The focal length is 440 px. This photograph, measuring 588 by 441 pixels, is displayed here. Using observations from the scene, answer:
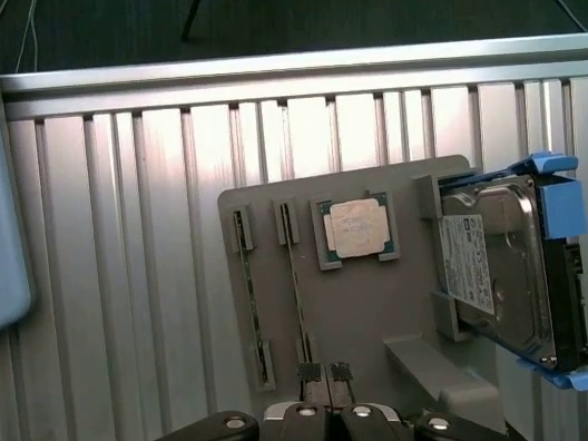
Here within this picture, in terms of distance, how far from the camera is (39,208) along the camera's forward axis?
0.358m

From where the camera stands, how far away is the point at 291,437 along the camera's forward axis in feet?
0.297

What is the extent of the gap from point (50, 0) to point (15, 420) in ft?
3.945

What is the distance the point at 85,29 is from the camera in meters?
1.186

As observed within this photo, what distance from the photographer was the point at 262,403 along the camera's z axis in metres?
0.354

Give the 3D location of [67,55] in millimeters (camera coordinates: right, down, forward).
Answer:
(-607, -443, 1183)

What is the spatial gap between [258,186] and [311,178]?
0.043 m

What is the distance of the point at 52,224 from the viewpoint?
359mm

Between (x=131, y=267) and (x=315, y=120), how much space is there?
195mm

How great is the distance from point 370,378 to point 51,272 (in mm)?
277

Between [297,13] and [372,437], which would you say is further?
[297,13]

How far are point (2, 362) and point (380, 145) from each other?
0.363 metres

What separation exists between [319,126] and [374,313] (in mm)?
161

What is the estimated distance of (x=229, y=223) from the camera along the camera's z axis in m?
0.335

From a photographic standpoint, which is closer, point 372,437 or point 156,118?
point 372,437

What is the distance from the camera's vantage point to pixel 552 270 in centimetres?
21.3

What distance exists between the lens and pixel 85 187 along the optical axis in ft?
1.180

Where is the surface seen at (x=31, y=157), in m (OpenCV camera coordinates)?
(-0.215, -0.052, 0.358)

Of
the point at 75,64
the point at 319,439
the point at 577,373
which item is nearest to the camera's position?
the point at 319,439

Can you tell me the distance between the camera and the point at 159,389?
1.177ft

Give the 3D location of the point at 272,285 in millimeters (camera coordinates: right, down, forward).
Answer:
(-18, 53, 354)

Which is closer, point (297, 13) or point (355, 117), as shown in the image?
point (355, 117)

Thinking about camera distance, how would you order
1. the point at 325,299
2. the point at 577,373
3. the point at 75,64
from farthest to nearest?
the point at 75,64
the point at 325,299
the point at 577,373
